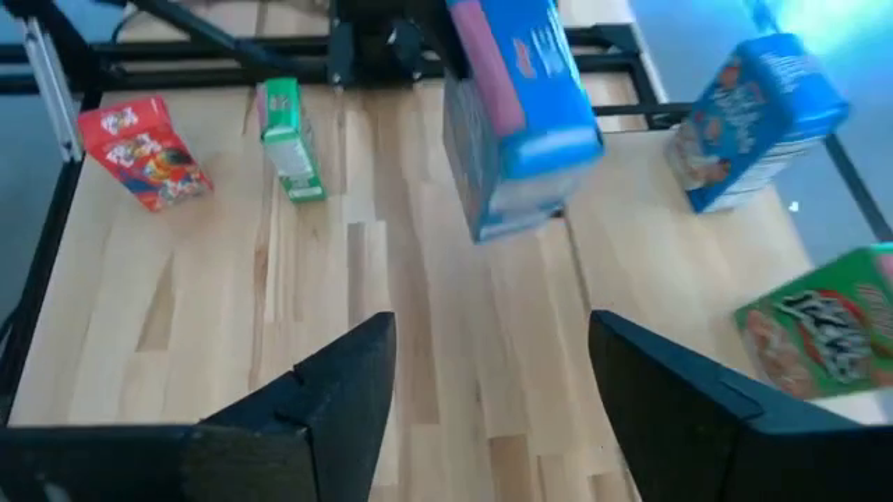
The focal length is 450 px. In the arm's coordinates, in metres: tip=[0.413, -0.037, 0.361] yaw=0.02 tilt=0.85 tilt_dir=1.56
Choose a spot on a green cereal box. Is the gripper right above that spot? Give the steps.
Green cereal box: at (816, 326)
Spot straight below the gripper: (449, 449)
Gap right in the picture: about 0.223 m
Gap up in the picture: about 0.056 m
Picture right, in the arm's axes = (cos(yaw), sin(yaw)) = (cos(0.02), sin(0.02)) = (1.000, 0.020)
Picture up, in the arm's axes = (-sin(yaw), cos(yaw)) = (-0.020, 1.000)
Move = gap right * picture right + gap up * picture up = 0.223 * (1.000, 0.020) + 0.056 * (-0.020, 1.000) = (0.222, 0.060) m
Target = tip + move = (0.413, -0.037) + (0.222, 0.060) = (0.635, 0.023) m
Length of the move = sqrt(0.222^2 + 0.060^2) = 0.230 m
Lined up (within 0.02 m)? 0.230 >= 0.02, so no
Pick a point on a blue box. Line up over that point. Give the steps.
Blue box: at (522, 140)
Spot straight below the gripper: (449, 449)
Gap right in the picture: about 0.011 m
Gap up in the picture: about 0.066 m
Picture right, in the arm's axes = (cos(yaw), sin(yaw)) = (cos(0.02), sin(0.02)) = (1.000, 0.020)
Picture up, in the arm's axes = (-sin(yaw), cos(yaw)) = (-0.020, 1.000)
Move = gap right * picture right + gap up * picture up = 0.011 * (1.000, 0.020) + 0.066 * (-0.020, 1.000) = (0.010, 0.066) m
Target = tip + move = (0.413, -0.037) + (0.010, 0.066) = (0.423, 0.029) m
Length of the move = sqrt(0.010^2 + 0.066^2) = 0.067 m
Lined up before moving (within 0.02 m)? 0.067 >= 0.02, so no
